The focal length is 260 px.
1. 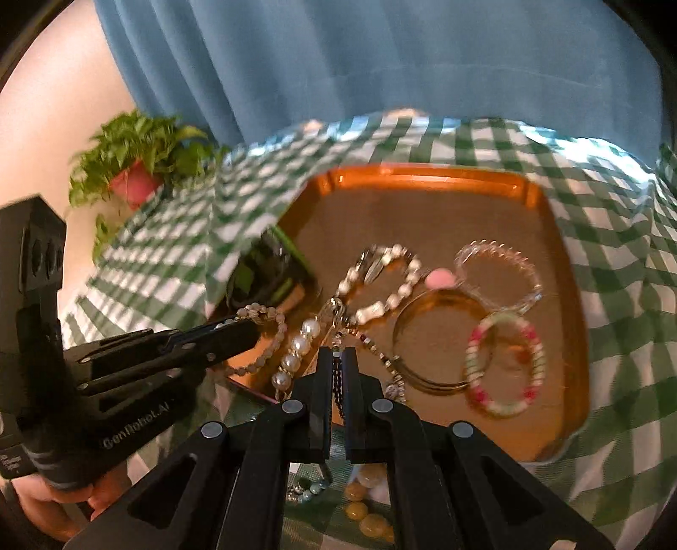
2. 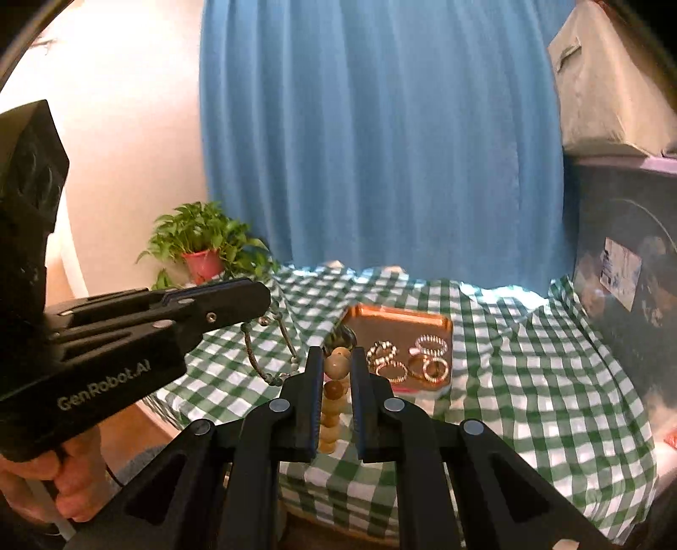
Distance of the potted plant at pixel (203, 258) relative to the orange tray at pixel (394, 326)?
About 62.4cm.
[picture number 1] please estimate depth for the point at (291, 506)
Its depth is about 9.7cm.
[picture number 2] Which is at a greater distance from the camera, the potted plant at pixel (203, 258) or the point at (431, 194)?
It's the potted plant at pixel (203, 258).
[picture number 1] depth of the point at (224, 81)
It's about 38.2cm away.
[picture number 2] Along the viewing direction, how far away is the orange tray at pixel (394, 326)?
Around 57.9cm.
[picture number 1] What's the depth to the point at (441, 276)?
Roughly 16.1cm.
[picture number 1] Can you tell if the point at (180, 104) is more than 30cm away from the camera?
Yes
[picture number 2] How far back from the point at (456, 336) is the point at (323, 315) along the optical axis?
Roughly 11.7cm.
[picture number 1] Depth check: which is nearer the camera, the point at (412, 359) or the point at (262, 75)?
Pretty sure it's the point at (412, 359).
